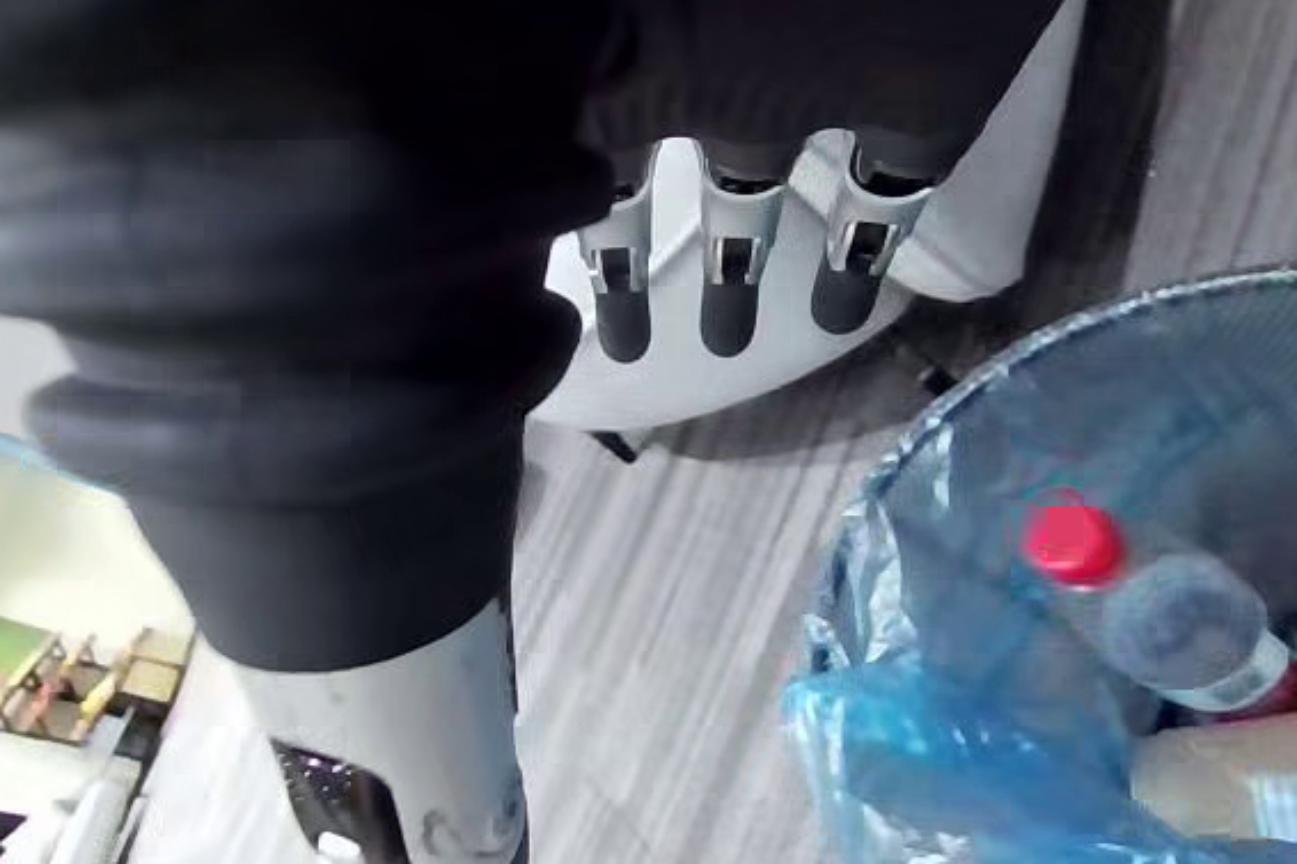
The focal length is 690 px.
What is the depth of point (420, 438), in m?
0.054
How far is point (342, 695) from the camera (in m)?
0.068
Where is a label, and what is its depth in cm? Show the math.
Location: (1243, 688)
Endpoints: (1189, 707), (1289, 650)
Apparent size = √((1289 - 1189)² + (707 - 650)²) = 115 px
Physical size ≈ 4.3 cm
Distance from the camera = focal length · physical size / apparent size = 690 · 4.3 / 115 = 25.8 cm
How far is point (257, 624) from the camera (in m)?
0.062
